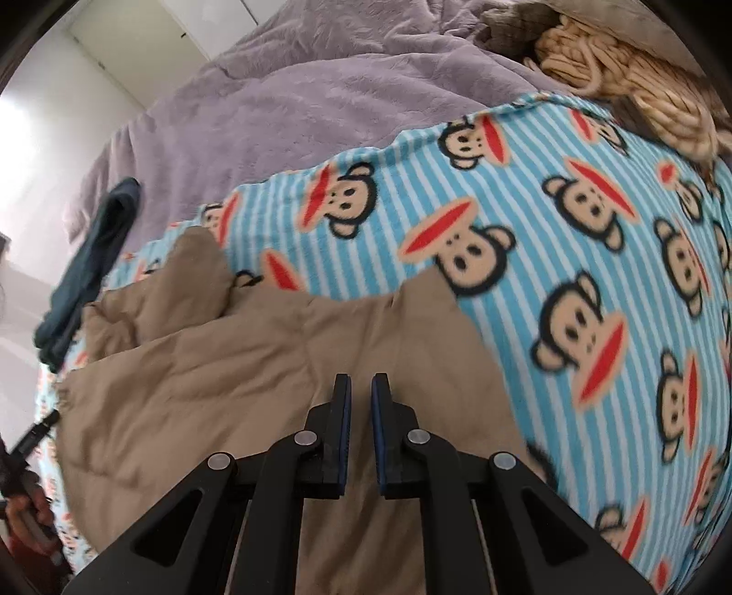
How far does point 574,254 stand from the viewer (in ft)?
0.505

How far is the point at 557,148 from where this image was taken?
0.171 metres

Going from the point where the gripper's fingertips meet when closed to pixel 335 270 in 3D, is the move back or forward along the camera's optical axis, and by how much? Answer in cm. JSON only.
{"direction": "forward", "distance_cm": 8.2}

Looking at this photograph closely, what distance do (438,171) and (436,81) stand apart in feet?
0.614

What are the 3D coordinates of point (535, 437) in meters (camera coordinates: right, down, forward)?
(0.103, 0.072, 0.129)

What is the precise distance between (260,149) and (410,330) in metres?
0.324

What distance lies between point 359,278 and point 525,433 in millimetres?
153

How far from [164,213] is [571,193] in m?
0.505

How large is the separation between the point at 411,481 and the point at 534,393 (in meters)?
0.119

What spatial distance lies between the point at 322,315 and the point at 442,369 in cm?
7.0

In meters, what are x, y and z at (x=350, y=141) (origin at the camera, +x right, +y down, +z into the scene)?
(-0.009, -0.187, 0.267)

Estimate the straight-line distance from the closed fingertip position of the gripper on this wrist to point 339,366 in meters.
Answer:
0.017

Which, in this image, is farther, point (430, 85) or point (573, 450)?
point (430, 85)

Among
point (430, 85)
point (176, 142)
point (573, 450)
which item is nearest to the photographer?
point (573, 450)

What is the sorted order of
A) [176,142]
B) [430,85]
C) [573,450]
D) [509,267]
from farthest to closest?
1. [176,142]
2. [430,85]
3. [509,267]
4. [573,450]

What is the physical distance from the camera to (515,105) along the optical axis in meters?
0.190

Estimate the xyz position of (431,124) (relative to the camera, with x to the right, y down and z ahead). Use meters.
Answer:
(0.077, -0.198, 0.242)

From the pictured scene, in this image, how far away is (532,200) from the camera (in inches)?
7.01

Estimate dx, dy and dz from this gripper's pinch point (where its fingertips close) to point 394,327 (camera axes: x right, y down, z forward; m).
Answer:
(0.016, -0.029, 0.007)

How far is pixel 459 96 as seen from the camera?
240mm

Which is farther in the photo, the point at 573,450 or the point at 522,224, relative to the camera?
the point at 522,224

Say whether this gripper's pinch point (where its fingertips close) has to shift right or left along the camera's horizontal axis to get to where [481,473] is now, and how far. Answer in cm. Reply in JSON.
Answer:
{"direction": "right", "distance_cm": 3.2}

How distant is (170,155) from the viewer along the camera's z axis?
0.407m

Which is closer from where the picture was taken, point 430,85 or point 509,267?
point 509,267

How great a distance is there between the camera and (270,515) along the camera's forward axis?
0.046m

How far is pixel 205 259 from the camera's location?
18.8cm

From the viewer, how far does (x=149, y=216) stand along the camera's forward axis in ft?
1.162
